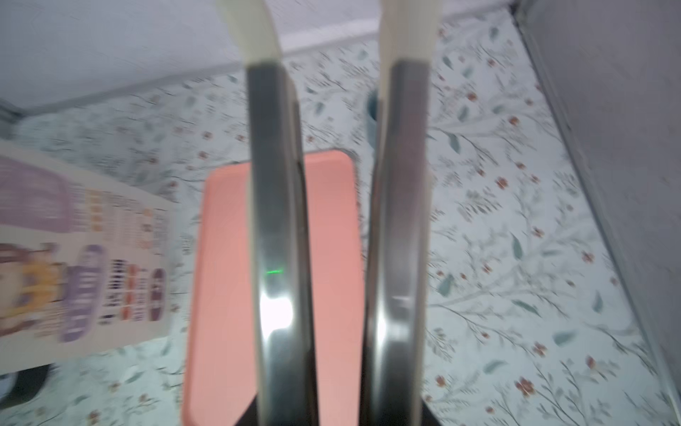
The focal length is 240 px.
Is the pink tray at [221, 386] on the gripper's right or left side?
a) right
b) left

b) left

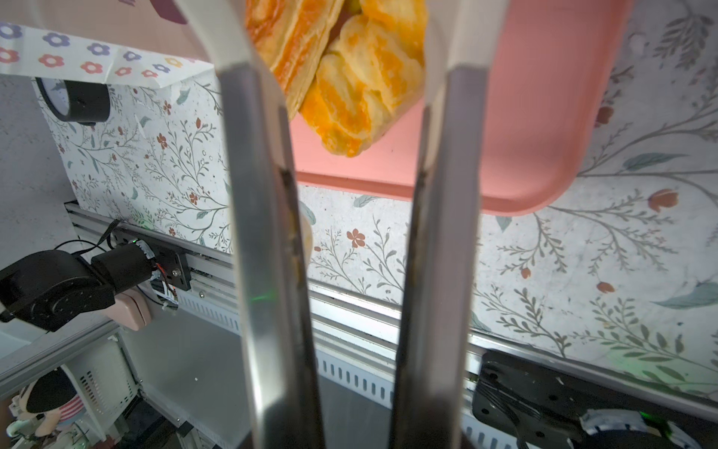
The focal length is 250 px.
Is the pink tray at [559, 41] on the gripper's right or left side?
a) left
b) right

b) right

